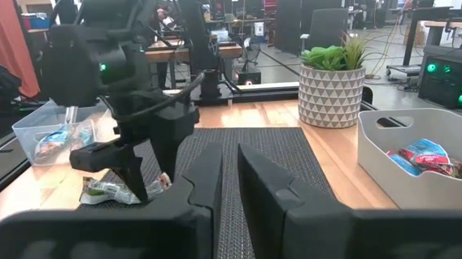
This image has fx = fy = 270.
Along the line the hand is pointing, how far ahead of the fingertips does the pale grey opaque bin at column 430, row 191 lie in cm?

About 13.5 cm along the axis.

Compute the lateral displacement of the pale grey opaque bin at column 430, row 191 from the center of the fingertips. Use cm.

My estimate is 22.6 cm right.

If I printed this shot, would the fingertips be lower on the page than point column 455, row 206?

No.

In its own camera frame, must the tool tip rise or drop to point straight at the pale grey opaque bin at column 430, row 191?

Down, toward the pale grey opaque bin at column 430, row 191.

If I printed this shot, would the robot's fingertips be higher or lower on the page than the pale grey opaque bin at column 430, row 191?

The robot's fingertips are higher in the shot.

